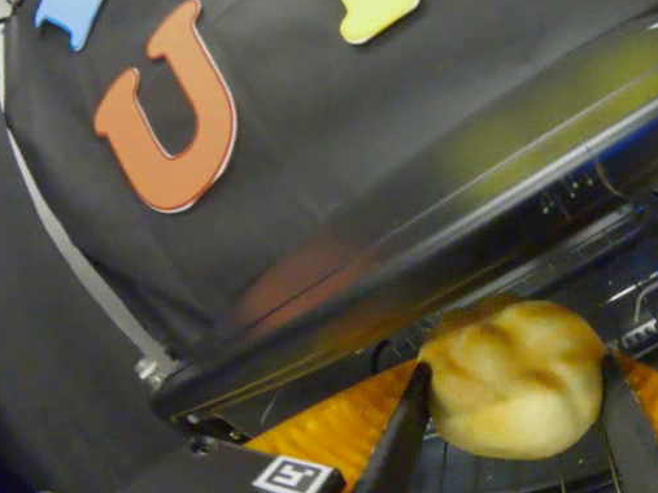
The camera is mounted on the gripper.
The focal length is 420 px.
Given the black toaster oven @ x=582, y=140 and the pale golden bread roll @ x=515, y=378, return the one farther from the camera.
pale golden bread roll

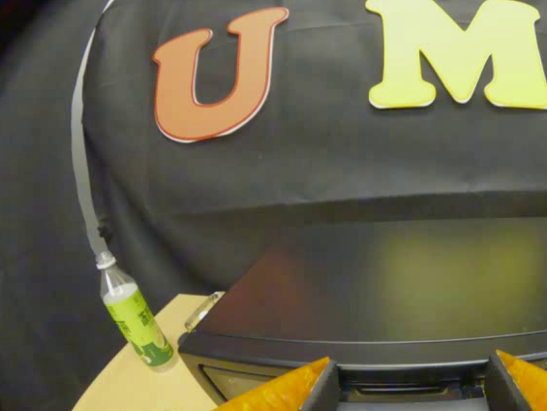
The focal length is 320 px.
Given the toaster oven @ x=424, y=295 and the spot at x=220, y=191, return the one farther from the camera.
spot at x=220, y=191

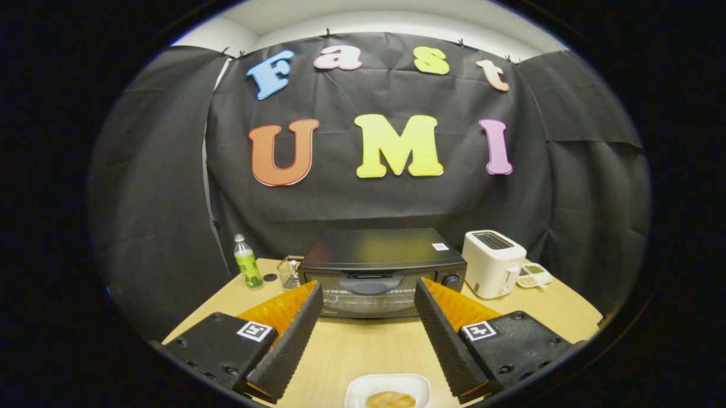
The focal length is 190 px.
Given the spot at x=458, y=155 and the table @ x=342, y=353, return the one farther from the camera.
spot at x=458, y=155

